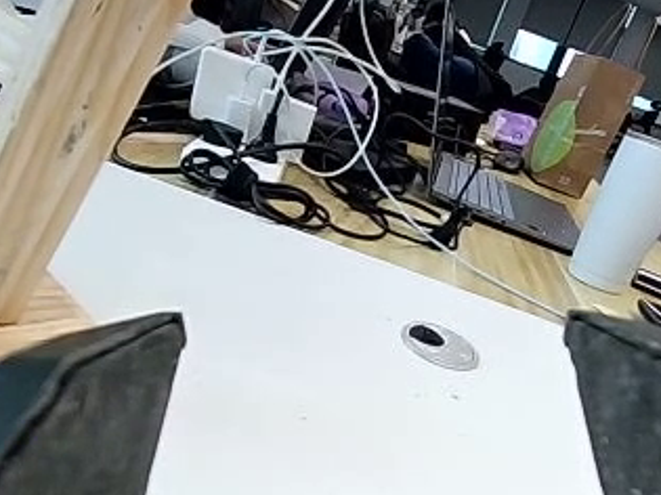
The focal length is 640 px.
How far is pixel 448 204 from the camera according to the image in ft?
2.833

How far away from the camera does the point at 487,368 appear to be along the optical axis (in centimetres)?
42.5

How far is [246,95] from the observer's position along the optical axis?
0.689 metres

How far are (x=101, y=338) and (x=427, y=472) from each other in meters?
0.252

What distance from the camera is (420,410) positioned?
35.0cm

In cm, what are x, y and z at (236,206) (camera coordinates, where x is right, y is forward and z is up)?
(-8.2, 57.0, 3.5)

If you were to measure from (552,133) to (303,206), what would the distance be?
844 millimetres

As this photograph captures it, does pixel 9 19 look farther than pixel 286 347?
No

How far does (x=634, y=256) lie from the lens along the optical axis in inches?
27.77

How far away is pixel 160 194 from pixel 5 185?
30.2 cm

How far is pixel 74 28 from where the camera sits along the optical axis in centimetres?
21.4

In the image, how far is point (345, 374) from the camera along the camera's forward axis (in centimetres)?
36.2

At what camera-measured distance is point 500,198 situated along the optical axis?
0.953 metres

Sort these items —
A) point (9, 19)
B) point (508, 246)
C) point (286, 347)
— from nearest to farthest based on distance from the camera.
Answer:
point (9, 19) < point (286, 347) < point (508, 246)

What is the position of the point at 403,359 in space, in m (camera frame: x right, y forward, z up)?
(0.047, 0.400, -0.072)

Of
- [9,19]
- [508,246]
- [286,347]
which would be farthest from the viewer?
[508,246]

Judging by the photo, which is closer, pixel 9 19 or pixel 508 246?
pixel 9 19

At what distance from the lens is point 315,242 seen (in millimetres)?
550

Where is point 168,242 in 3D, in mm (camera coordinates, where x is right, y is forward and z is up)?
(-112, 452, 3)

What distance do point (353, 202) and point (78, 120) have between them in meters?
0.492

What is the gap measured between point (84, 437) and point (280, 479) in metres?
0.213

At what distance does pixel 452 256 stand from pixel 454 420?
0.319 metres
